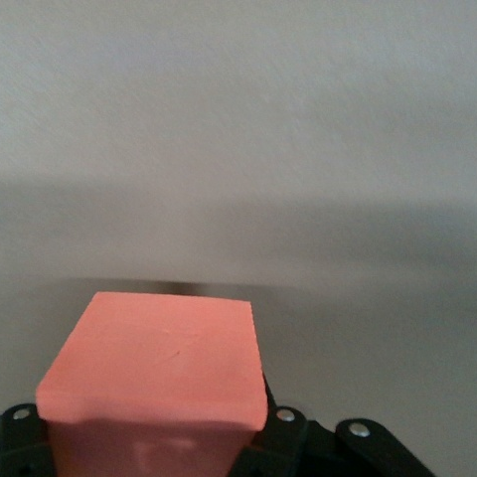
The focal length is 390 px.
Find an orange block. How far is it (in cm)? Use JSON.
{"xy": [151, 390], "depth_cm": 10.2}
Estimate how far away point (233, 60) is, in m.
0.173
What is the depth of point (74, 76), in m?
0.173
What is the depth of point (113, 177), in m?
0.183
